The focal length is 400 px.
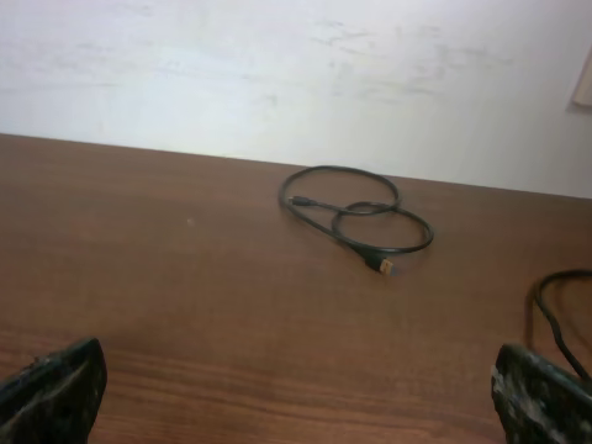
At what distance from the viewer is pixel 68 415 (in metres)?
0.081

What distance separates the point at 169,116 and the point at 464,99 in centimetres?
43.0

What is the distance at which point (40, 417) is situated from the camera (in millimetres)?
73

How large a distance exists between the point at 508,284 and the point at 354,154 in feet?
0.961

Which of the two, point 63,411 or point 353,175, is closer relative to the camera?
point 63,411

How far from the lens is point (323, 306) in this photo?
0.358 meters

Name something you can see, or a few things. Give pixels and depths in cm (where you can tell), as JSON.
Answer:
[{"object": "double-loop cable", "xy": [338, 216]}, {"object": "pale wall", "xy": [158, 74], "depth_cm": 57.4}]

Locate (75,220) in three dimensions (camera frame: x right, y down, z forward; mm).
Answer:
(-245, -2, 448)

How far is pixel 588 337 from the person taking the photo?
0.350 meters

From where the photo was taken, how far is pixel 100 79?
23.05 inches

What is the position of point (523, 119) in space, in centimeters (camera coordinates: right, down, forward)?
(32.4, -14.7, 56.1)

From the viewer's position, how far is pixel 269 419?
10.34 inches

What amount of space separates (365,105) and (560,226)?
1.018ft

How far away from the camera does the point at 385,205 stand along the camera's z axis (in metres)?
0.533

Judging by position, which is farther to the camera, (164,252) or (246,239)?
(246,239)

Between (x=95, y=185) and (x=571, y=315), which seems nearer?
(x=571, y=315)

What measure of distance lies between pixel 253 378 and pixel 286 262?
0.143m

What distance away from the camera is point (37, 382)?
0.239 ft
